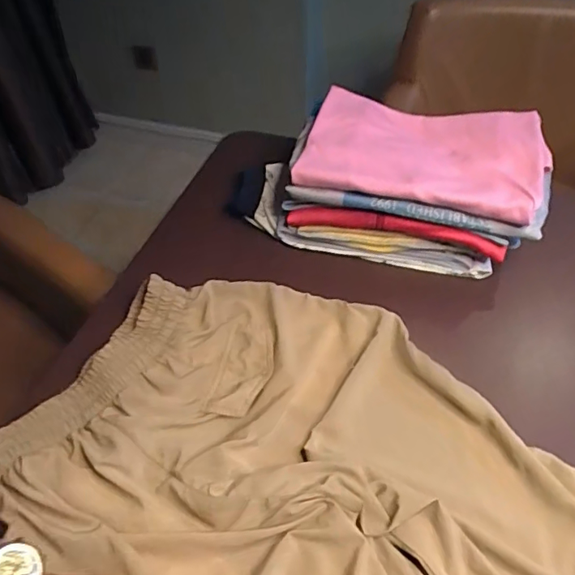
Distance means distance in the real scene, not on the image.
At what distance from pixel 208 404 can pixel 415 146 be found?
43.3 cm

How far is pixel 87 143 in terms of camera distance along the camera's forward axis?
197.9 centimetres

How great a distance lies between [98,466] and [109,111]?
1851 millimetres

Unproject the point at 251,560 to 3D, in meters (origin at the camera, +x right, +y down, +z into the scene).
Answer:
(-0.031, 0.237, 0.461)

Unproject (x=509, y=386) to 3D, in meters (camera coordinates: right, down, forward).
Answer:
(0.370, 0.165, 0.894)

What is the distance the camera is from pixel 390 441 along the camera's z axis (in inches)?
20.95

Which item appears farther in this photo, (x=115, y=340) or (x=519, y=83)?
(x=519, y=83)

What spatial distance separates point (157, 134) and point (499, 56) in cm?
130.9

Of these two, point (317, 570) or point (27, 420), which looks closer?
point (317, 570)

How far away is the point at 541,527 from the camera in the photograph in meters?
0.48

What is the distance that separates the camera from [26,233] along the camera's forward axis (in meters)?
1.01

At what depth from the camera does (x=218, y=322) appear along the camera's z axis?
62.7cm

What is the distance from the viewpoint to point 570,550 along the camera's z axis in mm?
471

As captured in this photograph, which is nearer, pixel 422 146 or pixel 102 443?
pixel 102 443

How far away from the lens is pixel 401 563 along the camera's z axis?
0.46m

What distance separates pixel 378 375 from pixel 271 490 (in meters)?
0.17

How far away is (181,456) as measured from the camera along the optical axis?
525mm

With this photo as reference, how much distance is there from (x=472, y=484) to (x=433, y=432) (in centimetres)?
5.8

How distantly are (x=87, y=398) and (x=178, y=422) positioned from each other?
0.10 metres

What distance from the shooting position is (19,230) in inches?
39.43

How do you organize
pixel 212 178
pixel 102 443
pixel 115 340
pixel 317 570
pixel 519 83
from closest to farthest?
pixel 317 570, pixel 102 443, pixel 115 340, pixel 212 178, pixel 519 83

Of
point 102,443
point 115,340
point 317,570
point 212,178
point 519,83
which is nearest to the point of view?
point 317,570

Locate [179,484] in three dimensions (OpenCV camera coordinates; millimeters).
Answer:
(-102, 186, 499)
